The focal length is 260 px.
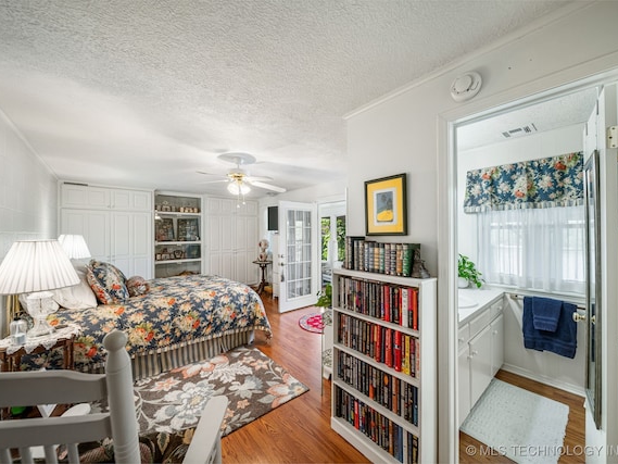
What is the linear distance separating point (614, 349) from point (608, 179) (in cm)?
72

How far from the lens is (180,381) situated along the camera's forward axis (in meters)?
2.52

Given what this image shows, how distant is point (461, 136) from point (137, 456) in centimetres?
298

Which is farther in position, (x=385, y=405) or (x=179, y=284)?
(x=179, y=284)

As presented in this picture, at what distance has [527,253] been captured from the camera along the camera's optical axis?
2.43 meters

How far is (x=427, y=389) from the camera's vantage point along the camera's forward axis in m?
1.41

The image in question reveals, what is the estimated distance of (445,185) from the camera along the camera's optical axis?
4.66ft

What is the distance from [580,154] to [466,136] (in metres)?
0.89

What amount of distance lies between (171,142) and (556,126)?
3536 mm

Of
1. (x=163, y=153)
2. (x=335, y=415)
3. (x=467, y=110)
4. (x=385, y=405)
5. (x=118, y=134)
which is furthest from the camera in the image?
(x=163, y=153)

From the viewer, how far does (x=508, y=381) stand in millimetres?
2377

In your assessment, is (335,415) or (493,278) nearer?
(335,415)

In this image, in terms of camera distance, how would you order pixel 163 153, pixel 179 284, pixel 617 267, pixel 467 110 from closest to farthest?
pixel 617 267 < pixel 467 110 < pixel 163 153 < pixel 179 284

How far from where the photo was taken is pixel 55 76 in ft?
4.91

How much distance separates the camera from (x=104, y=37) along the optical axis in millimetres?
1210

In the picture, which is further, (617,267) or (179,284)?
(179,284)

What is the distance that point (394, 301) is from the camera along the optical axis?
152 cm

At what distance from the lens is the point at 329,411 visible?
2078 millimetres

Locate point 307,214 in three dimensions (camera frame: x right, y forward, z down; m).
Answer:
(-0.01, 4.92, -0.33)

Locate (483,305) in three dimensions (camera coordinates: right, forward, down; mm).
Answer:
(1476, 2126, 621)

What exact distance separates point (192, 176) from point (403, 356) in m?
3.85

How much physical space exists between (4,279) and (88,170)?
2593 mm

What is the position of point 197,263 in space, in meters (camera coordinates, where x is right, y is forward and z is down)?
(-2.44, 5.75, 0.69)
